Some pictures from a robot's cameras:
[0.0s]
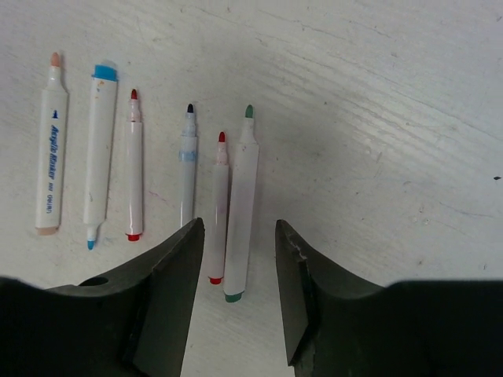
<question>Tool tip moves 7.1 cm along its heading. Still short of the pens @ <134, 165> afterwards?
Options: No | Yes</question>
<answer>No</answer>
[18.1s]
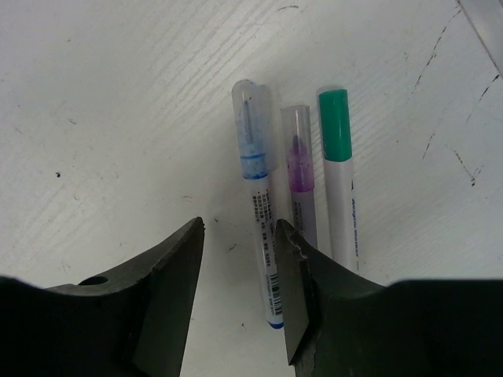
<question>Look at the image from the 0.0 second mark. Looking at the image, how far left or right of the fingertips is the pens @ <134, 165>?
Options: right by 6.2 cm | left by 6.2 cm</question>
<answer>left by 6.2 cm</answer>
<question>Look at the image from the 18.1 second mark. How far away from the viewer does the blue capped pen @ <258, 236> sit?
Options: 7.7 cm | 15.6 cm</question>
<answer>15.6 cm</answer>
